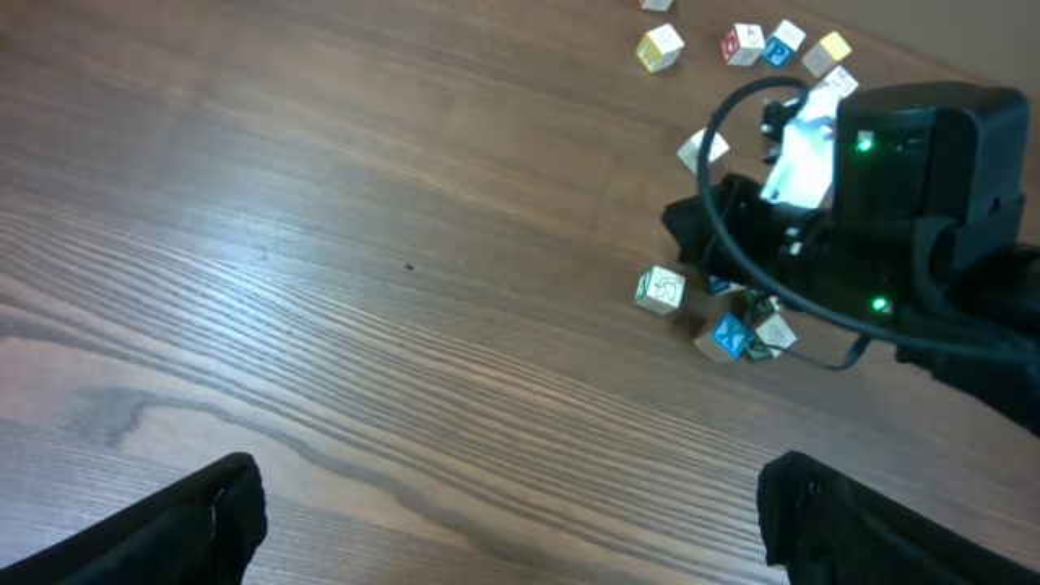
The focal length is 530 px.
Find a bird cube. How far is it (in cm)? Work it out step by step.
Pixel: (662, 46)
Opposite edges: (641, 57), (680, 38)
Size in pixels = √((680 - 641)² + (57 - 38)²) = 43 px
Actual size ≈ 4.1 cm
Distance = focal length × actual size / size in pixels = 530 × 4.1 / 43 = 50.5 cm
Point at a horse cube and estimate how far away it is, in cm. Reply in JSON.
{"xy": [788, 34], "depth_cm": 55.7}
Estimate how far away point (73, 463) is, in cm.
36.3
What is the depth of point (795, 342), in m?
0.458
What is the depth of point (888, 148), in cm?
23.7
